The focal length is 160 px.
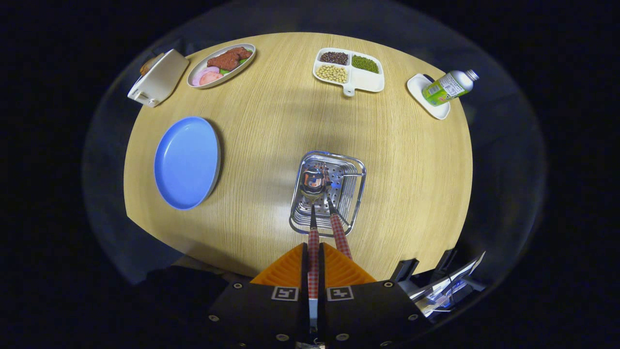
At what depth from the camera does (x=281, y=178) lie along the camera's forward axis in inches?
10.49

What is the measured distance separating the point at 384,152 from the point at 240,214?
11.61 inches

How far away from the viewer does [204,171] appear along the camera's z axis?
0.830ft

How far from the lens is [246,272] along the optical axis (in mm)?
272

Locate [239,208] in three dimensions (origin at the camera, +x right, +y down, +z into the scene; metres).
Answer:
(-0.138, 0.059, 0.267)

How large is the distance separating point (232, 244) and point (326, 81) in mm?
417

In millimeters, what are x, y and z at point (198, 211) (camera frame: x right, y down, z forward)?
(-244, 74, 266)

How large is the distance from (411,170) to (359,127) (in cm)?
14.1

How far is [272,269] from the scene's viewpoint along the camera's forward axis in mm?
92

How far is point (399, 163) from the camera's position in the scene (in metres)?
0.267

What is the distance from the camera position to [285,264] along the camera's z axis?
100mm

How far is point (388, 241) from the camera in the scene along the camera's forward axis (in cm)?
27.6

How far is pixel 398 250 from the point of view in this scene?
27.8 cm

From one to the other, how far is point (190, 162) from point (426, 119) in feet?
1.684

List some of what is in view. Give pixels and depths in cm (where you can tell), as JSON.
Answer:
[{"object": "blue plate", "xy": [186, 162], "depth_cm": 25.0}, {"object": "wire cutlery holder", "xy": [357, 190]}, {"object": "small white dish", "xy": [439, 112]}, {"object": "spoon", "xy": [313, 186]}, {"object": "white box", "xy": [157, 77]}, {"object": "bottle", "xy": [448, 87]}]
